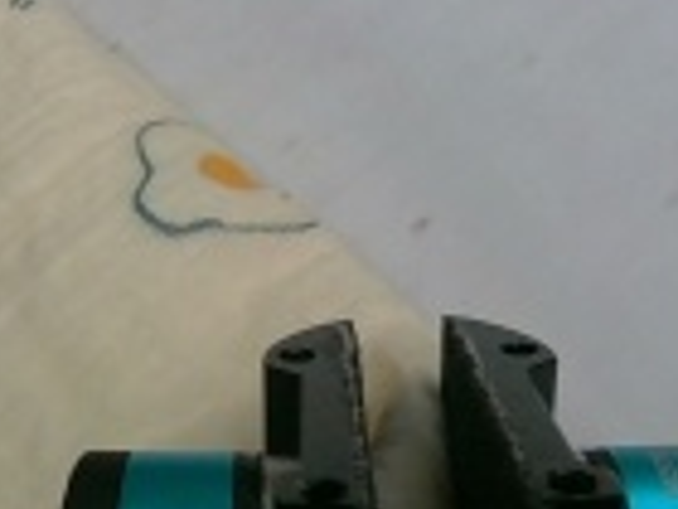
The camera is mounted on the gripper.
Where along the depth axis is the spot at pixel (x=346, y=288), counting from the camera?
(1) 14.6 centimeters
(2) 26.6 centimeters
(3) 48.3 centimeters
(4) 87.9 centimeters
(1)
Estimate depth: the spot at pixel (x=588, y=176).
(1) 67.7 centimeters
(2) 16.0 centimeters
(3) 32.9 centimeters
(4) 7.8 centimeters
(2)
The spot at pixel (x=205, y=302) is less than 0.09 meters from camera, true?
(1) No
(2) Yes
(1)
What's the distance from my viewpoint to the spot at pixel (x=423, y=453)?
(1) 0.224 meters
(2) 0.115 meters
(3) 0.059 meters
(2)
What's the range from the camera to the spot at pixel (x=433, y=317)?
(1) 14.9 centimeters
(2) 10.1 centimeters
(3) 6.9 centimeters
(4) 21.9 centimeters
(1)
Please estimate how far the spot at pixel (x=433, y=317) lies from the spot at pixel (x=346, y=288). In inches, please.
0.5 inches
